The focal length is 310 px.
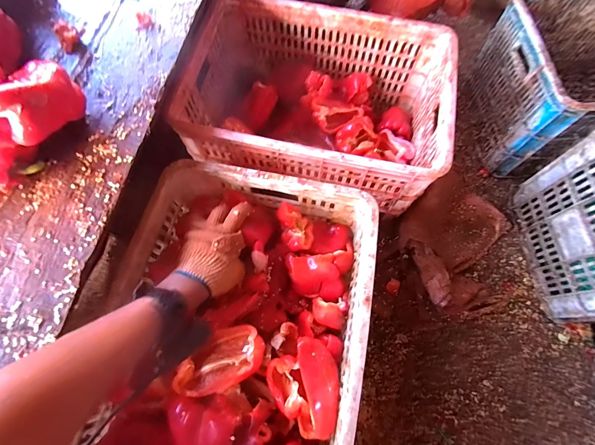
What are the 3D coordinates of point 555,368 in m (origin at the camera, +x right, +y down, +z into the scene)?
(0.565, 0.319, 0.666)

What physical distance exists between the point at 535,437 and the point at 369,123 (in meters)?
0.742

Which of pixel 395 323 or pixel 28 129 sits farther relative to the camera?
pixel 395 323

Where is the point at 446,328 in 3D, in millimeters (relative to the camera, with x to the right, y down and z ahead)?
(336, 237, 686)

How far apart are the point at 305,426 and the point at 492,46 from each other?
947 mm

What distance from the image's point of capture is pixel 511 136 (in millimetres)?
721

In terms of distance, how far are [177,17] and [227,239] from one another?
39.7 cm

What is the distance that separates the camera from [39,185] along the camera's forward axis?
0.412 metres

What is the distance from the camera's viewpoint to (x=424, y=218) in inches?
27.52

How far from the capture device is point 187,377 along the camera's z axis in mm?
431

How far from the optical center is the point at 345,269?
543 mm

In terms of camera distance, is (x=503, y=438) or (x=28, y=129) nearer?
(x=28, y=129)

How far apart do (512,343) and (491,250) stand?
212 millimetres

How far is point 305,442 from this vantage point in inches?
17.13

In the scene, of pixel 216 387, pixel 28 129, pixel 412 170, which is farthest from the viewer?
pixel 412 170

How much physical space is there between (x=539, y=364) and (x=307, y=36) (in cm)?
88.5

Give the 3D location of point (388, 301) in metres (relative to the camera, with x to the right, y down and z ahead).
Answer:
(0.209, 0.179, 0.698)

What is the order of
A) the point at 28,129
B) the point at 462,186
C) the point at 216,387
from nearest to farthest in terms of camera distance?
the point at 28,129, the point at 216,387, the point at 462,186

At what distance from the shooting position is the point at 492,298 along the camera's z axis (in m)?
0.697

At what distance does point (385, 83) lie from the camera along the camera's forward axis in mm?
758

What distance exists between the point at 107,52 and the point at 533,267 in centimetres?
97.5

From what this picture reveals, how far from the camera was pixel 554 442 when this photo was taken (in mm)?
618

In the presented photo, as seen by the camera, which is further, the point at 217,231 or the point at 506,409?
the point at 506,409
